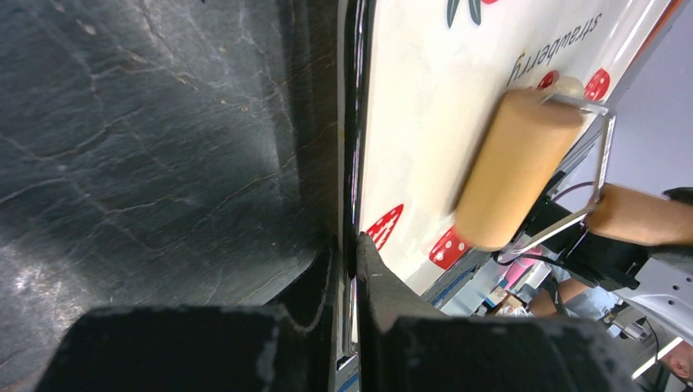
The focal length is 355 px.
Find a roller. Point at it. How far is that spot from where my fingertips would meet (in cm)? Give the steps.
Where the fingertips would meet: at (347, 241), depth ≈ 14.9 cm
Roller: at (515, 166), depth ≈ 18.7 cm
Forward = object depth − fingertip depth = 18.7 − 14.9 = 3.8 cm
Right of the fingertips ≈ 8.8 cm
Down from the fingertips ≈ -3.5 cm
Total distance = √(forward² + right² + down²) = √(3.8² + 8.8² + (-3.5)²) = 10.2 cm
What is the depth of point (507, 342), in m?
0.033
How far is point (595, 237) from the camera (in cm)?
44.5
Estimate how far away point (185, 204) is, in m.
0.086
